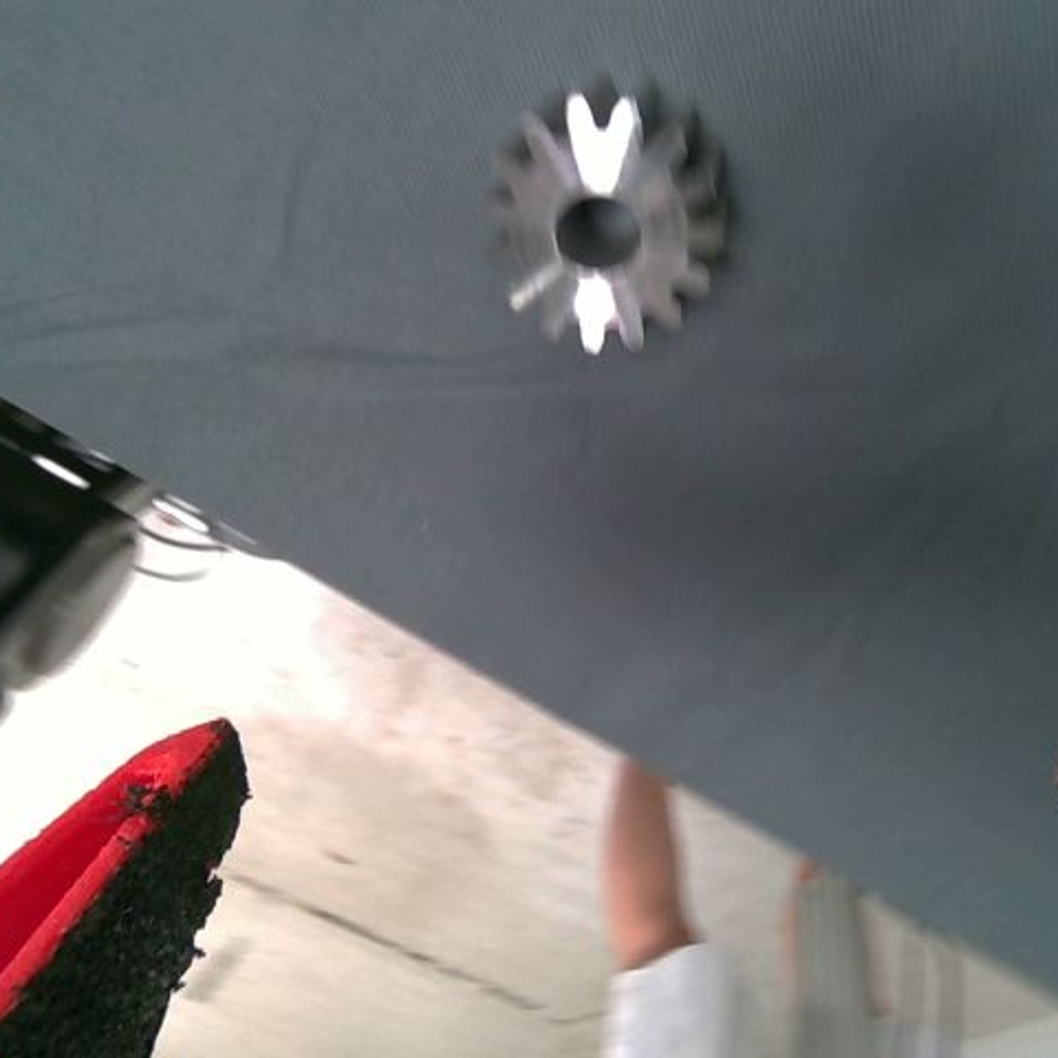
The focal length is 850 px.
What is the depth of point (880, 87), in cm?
14.5
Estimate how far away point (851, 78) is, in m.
0.145
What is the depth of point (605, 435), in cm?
19.9
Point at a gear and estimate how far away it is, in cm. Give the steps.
Pixel: (611, 219)
Opposite edges: (596, 90), (627, 346)
Span in pixels = √((627 − 596)² + (346 − 90)²) = 258 px
Physical span ≈ 4.7 cm
Depth = focal length × physical span / span in pixels = 850 × 4.7 / 258 = 15.5 cm
